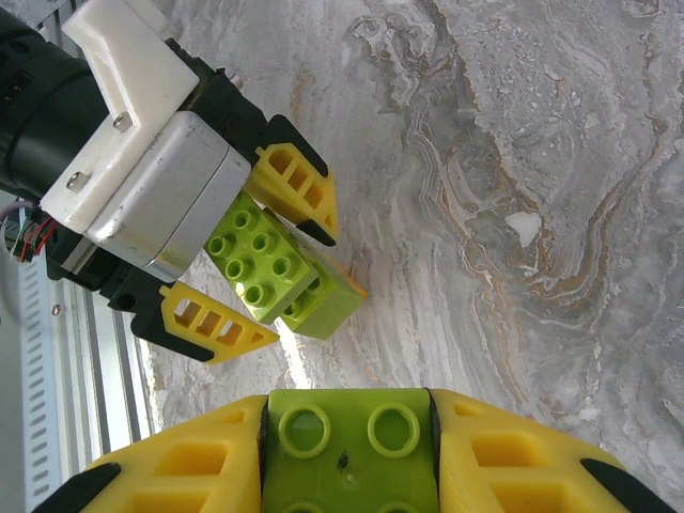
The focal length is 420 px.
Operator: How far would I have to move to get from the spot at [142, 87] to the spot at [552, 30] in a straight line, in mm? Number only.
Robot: 266
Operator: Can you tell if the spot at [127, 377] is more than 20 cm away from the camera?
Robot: yes
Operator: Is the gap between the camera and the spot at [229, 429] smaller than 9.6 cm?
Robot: yes
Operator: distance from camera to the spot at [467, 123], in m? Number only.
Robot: 0.278
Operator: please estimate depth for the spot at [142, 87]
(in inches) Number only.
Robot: 5.2
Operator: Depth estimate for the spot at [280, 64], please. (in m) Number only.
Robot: 0.363
